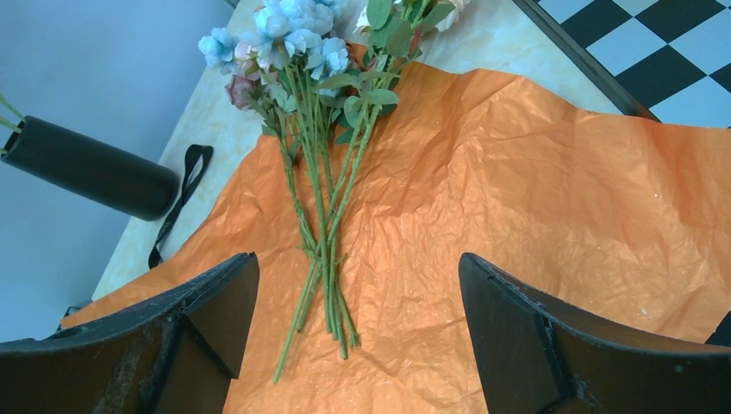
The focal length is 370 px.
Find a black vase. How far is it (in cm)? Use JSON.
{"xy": [120, 180], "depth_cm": 57.1}
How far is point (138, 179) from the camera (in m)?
0.590
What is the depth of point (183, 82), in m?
0.787
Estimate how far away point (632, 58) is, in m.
0.261
